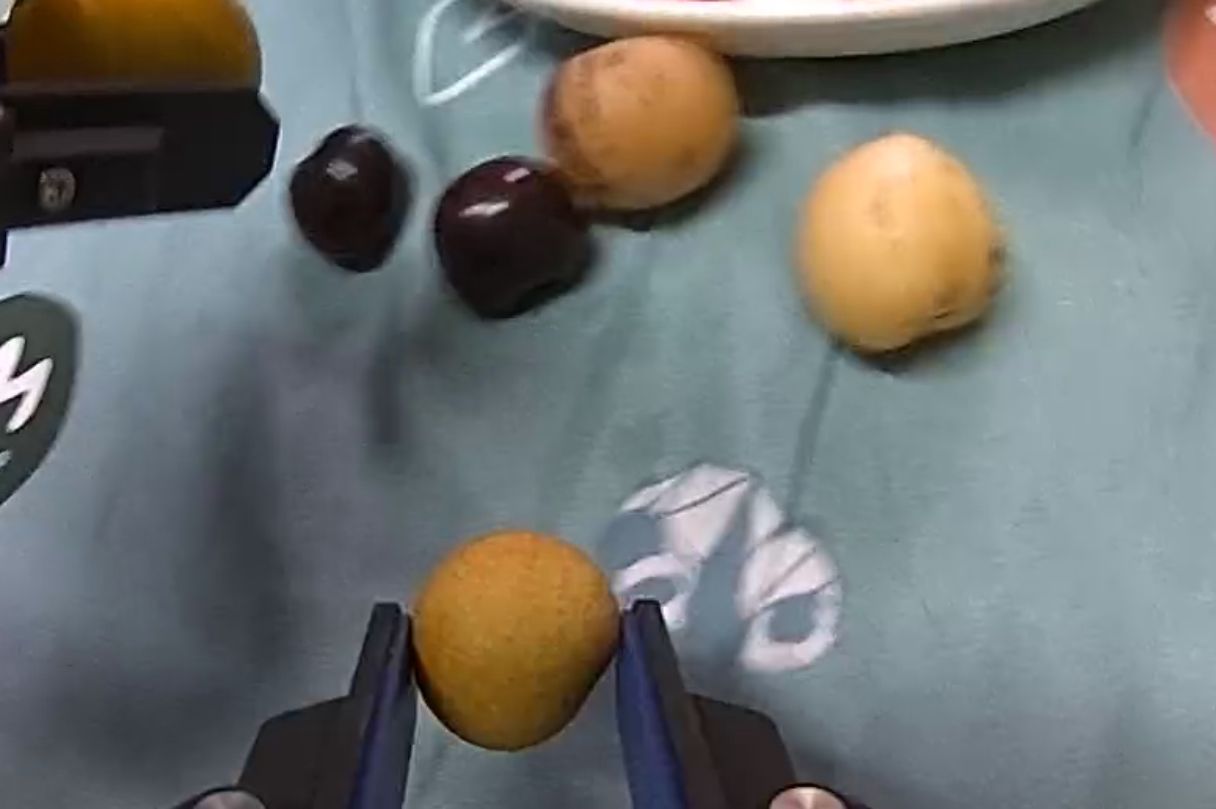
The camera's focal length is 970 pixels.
the small tan round fruit at pixel (512, 621) width (real)	2.3 cm
nearest to cam (the small tan round fruit at pixel (512, 621)|the pale yellow fruit at pixel (642, 118))	the small tan round fruit
the pale yellow fruit at pixel (642, 118) width (real)	4.0 cm
